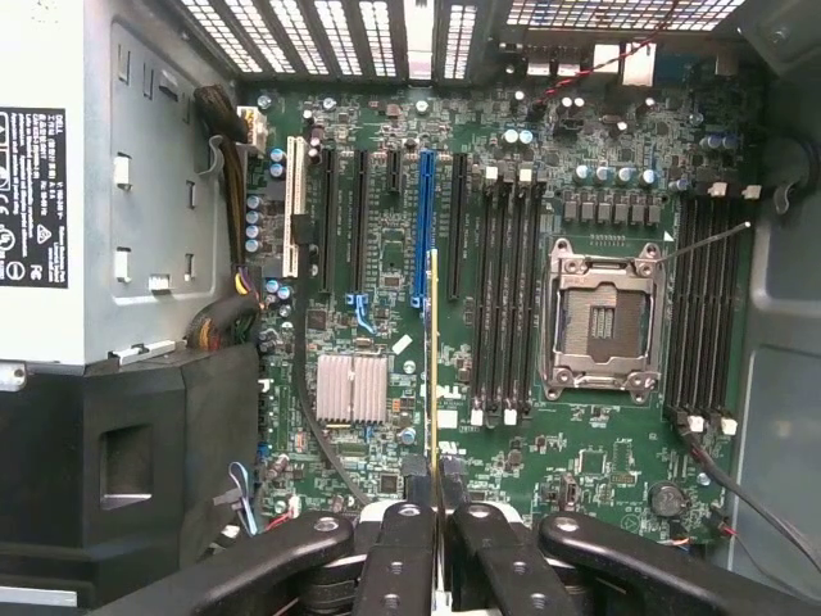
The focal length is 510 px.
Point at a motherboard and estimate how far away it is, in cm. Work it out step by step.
Position in the image: (520, 208)
Edges: (265, 289), (744, 307)
Span in pixels = sqrt((744 - 265)^2 + (307 - 289)^2) = 479 px
Physical span ≈ 30.5 cm
Depth = focal length * physical span / span in pixels = 510 * 30.5 / 479 = 32.5 cm
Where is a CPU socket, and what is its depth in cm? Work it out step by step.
Position in the image: (603, 302)
Edges: (598, 388), (605, 257)
Span in pixels = sqrt((605 - 598)^2 + (388 - 257)^2) = 131 px
Physical span ≈ 8.3 cm
Depth = focal length * physical span / span in pixels = 510 * 8.3 / 131 = 32.3 cm
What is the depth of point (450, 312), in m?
0.325
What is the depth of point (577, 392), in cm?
32.6
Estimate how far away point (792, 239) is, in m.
0.290
